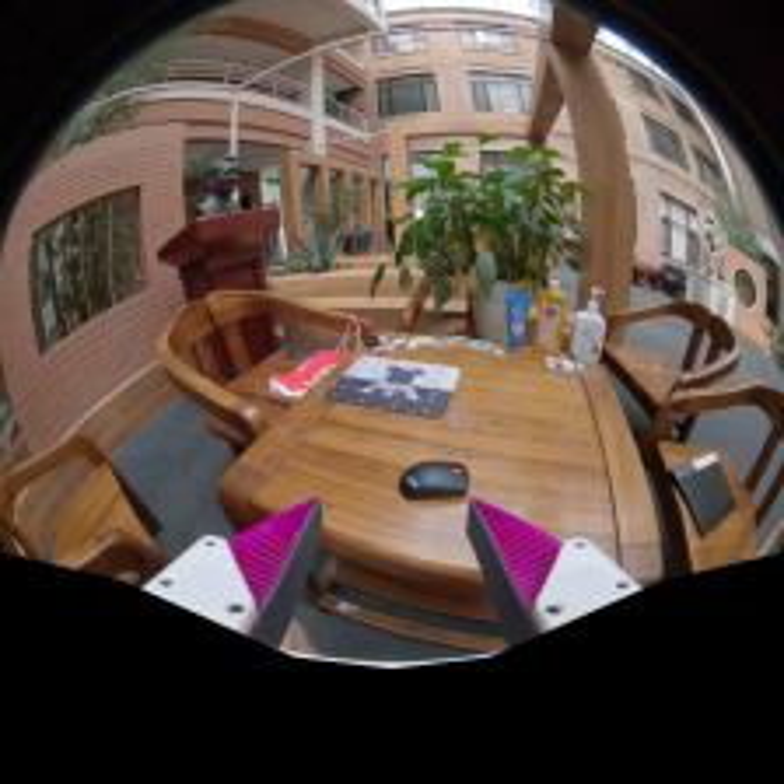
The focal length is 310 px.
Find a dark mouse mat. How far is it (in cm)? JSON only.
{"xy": [393, 393], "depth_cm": 62.2}
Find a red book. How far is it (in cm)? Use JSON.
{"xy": [306, 372], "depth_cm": 104.9}
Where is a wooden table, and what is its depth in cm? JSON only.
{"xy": [526, 439], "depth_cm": 48.0}
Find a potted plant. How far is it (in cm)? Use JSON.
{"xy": [484, 229], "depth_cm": 99.6}
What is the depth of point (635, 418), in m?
1.390
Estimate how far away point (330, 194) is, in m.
5.164
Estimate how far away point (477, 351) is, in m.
0.784
